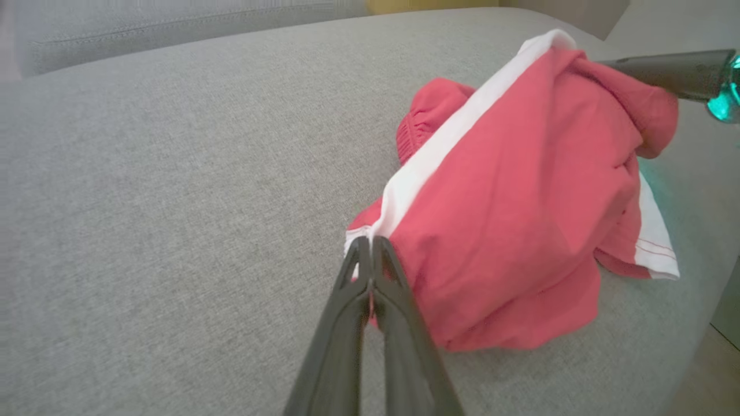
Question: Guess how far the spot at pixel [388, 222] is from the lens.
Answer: Somewhere near 10.6 cm.

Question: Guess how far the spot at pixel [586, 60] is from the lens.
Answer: Somewhere near 17.0 cm.

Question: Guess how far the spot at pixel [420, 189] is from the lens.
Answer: Somewhere near 10.9 cm.

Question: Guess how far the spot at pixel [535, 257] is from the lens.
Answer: Somewhere near 9.4 cm.

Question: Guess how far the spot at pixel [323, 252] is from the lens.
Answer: Somewhere near 15.2 cm.

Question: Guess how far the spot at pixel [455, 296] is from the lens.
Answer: Somewhere near 9.4 cm.

